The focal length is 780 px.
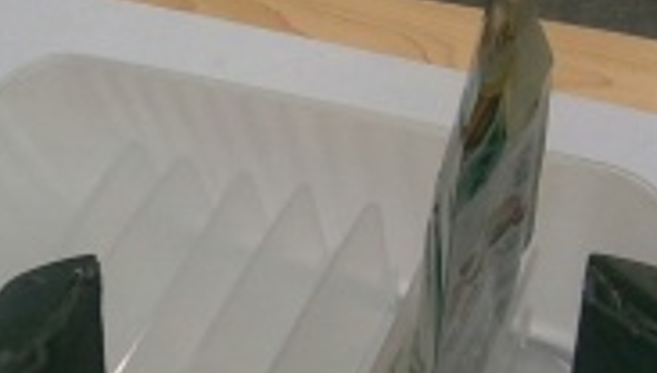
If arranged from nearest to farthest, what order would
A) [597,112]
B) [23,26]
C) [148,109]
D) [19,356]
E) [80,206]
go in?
[19,356], [148,109], [80,206], [597,112], [23,26]

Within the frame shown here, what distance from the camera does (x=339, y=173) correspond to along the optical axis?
0.861 feet

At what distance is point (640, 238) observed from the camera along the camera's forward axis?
21.1cm

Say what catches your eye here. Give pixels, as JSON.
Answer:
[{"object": "clear ribbed plastic tray", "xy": [55, 173]}, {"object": "flat printed cream-and-green foil pouch", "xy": [468, 249]}]

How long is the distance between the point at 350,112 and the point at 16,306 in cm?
17.1

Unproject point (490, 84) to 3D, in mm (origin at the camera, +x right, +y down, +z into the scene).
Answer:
(31, -19, 155)

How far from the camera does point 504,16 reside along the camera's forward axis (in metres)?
0.157

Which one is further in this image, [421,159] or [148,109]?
[148,109]

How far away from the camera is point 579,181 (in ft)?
0.715

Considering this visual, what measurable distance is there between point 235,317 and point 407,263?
2.55 inches

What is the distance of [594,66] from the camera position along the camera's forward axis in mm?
388

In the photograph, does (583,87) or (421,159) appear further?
(583,87)

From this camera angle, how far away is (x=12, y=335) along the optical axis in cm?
7.6

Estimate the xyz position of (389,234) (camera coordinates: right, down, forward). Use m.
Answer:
(0.021, 0.017, 0.272)

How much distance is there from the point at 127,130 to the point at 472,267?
174mm

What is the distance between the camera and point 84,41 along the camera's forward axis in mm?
448

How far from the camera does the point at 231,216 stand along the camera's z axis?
0.921 feet

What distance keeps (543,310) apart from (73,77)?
0.192m
